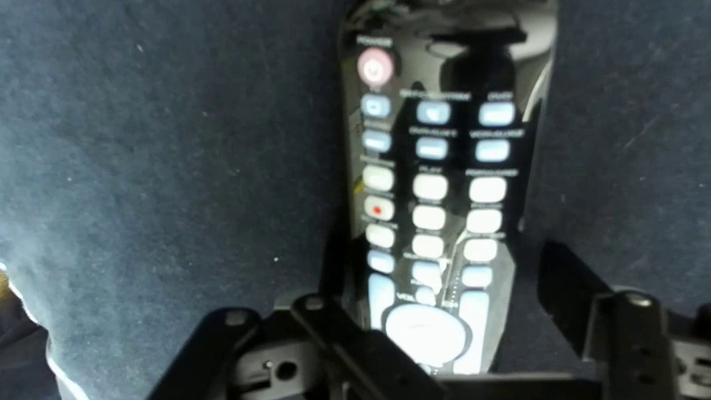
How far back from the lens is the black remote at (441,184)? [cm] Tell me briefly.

The camera is separated from the black remote at (441,184) by 12.1 centimeters.

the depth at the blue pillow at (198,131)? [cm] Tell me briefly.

The range from the camera to the blue pillow at (198,131) is 14.0 centimeters.

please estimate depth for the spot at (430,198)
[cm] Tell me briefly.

Seen from the camera, the spot at (430,198) lies at a depth of 12.4 centimeters.

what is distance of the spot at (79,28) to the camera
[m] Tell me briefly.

The spot at (79,28) sits 0.130 meters from the camera.

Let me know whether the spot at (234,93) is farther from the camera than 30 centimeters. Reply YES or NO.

NO

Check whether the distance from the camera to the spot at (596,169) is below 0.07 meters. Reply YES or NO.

NO

